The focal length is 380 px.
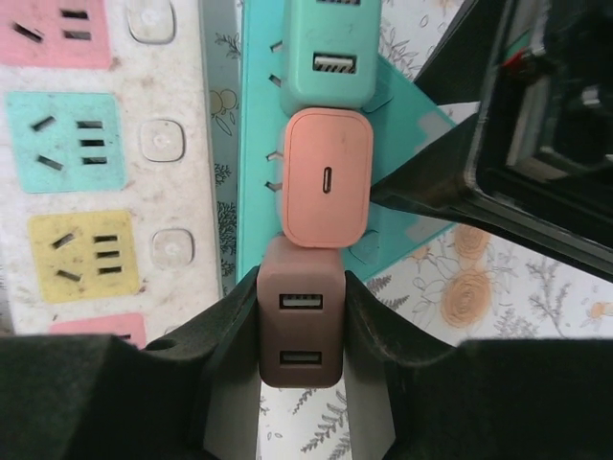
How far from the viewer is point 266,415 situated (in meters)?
0.216

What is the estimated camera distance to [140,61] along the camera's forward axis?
13.3 cm

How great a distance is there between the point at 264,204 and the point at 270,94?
0.142ft

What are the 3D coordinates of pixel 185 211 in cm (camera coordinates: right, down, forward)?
(-4.9, -0.7, 14.9)

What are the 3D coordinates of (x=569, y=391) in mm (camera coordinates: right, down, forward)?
(22, 14, 31)

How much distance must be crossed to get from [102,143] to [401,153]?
11.6 centimetres

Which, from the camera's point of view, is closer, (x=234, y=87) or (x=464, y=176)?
(x=464, y=176)

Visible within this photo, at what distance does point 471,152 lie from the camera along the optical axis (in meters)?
0.080

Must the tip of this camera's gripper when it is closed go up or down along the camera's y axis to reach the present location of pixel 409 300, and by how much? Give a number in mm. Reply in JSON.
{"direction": "down", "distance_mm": 25}

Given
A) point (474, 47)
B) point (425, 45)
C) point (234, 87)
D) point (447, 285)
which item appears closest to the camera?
point (474, 47)

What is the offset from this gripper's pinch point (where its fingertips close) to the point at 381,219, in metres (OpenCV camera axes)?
(0.034, -0.023, 0.015)

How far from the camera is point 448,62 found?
0.147 metres

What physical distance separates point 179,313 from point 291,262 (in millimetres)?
72

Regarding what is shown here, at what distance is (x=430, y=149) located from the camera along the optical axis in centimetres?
10.8

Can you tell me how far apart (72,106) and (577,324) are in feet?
1.144

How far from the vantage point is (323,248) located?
0.121 meters

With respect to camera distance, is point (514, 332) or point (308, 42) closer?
point (308, 42)

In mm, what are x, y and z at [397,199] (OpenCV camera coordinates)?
(32, -10, 138)

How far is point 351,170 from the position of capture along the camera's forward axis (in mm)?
112

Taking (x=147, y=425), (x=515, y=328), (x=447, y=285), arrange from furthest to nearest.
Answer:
(x=515, y=328), (x=447, y=285), (x=147, y=425)

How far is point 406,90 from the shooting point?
0.153 m

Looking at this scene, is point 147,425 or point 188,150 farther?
point 188,150

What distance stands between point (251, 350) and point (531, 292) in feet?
0.760

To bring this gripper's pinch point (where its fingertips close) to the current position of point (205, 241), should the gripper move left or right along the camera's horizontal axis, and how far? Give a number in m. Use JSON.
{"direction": "left", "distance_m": 0.040}

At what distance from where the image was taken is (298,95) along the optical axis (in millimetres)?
107

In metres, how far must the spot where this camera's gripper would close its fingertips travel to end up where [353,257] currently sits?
0.028

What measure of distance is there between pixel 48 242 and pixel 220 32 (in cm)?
11.2
